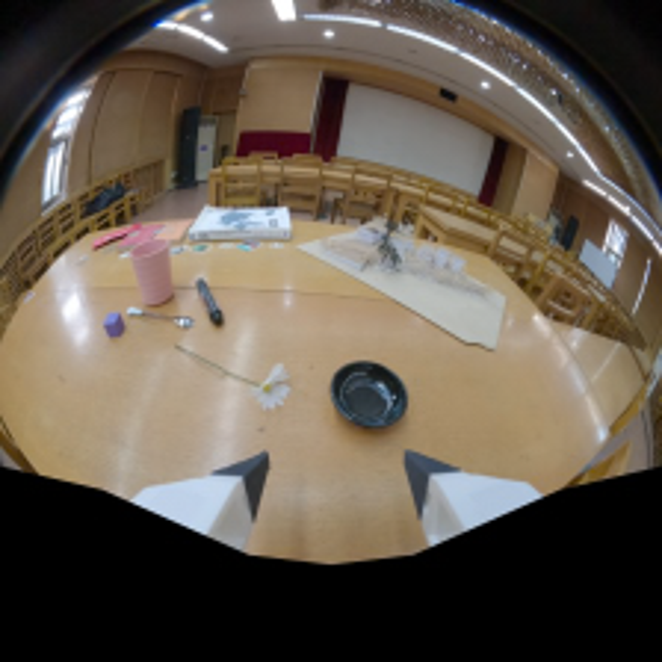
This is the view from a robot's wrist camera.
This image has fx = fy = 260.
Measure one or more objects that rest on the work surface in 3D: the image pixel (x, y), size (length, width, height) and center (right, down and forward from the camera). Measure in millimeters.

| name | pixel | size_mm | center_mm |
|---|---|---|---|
| white daisy flower | [273, 391] | [43, 34, 25] | [-67, 66, 292] |
| black bowl | [367, 394] | [86, 76, 26] | [45, 79, 303] |

